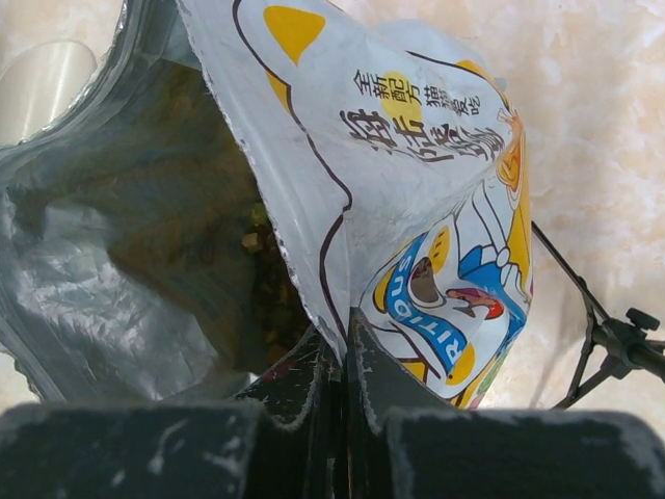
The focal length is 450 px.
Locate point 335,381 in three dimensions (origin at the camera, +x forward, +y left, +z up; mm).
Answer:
(90, -1, -26)

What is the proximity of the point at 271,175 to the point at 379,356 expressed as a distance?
53 mm

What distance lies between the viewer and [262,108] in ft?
0.43

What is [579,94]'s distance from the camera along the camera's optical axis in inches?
14.55

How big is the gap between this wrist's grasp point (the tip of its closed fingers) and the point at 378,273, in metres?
0.02

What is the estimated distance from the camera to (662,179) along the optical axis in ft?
1.20

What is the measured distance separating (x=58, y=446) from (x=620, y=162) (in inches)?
17.22

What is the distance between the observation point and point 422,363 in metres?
0.17

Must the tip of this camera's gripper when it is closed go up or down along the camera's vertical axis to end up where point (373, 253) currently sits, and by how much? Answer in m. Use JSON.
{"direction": "up", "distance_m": 0.020}

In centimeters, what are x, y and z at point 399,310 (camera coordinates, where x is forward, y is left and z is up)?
(16.9, -2.5, -2.3)

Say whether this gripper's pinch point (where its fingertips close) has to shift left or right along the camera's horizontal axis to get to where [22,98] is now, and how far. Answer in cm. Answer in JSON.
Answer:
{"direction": "left", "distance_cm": 29.5}

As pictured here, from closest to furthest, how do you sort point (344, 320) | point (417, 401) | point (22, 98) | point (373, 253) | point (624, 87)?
1. point (417, 401)
2. point (344, 320)
3. point (373, 253)
4. point (624, 87)
5. point (22, 98)

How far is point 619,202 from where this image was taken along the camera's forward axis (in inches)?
14.59

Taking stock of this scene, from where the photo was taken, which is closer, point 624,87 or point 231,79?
point 231,79

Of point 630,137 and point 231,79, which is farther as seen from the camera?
point 630,137

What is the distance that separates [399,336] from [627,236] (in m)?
0.31

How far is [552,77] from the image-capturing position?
37.2 centimetres

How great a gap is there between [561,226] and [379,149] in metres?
0.28

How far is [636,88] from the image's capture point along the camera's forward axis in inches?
14.32

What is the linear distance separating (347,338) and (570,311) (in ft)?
1.11

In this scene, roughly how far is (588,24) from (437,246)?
0.31 meters

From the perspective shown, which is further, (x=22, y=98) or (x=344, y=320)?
(x=22, y=98)

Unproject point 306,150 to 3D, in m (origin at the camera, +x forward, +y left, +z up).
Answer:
(0.138, 0.008, 0.030)

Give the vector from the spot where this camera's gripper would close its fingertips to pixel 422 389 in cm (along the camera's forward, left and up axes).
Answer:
(-6.8, -1.3, -0.4)

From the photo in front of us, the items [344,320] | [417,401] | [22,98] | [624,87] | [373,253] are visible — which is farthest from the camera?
[22,98]

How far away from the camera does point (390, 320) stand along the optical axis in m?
0.16

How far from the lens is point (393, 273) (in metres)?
0.17
